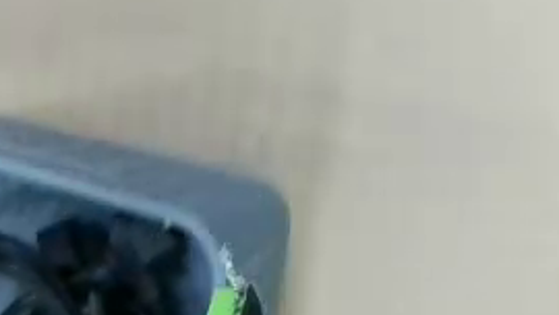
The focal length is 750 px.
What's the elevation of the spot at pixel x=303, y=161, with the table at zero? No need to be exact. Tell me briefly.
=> Relative to the table, the height of the spot at pixel x=303, y=161 is 0 mm.
